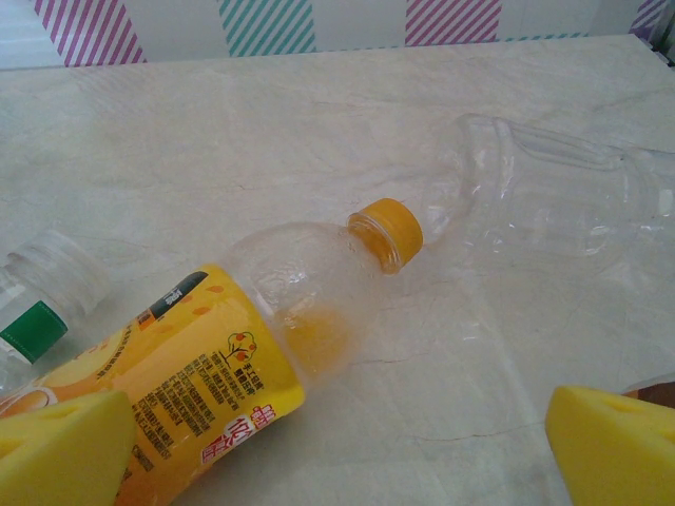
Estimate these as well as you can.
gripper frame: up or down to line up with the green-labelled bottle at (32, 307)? You'd move down.
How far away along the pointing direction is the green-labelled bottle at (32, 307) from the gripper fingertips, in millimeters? It's 71 millimeters.
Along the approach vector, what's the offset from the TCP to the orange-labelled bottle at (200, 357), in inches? The orange-labelled bottle at (200, 357) is 1.1 inches ahead.
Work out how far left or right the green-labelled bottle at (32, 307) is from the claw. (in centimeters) Roughly 12.4 centimeters to the left.
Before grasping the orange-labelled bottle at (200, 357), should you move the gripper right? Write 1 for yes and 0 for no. 0
